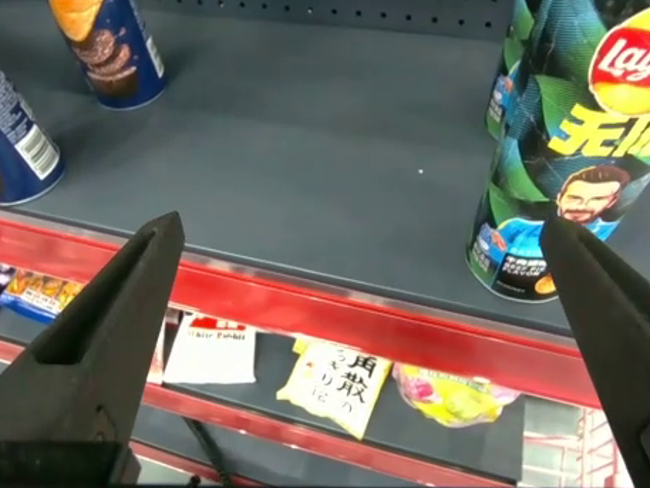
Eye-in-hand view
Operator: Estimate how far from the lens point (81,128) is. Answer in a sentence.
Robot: From the lens, point (81,128) is about 15.4 in away.
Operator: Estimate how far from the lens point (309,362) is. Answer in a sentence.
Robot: From the lens, point (309,362) is about 25.8 in away.
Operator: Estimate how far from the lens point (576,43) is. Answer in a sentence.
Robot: From the lens, point (576,43) is about 6.0 in away.
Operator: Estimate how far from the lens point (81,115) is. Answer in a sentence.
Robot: From the lens, point (81,115) is about 15.9 in away.
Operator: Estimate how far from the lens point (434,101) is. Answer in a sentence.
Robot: From the lens, point (434,101) is about 15.1 in away.
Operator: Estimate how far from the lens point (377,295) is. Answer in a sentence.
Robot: From the lens, point (377,295) is about 11.0 in away.
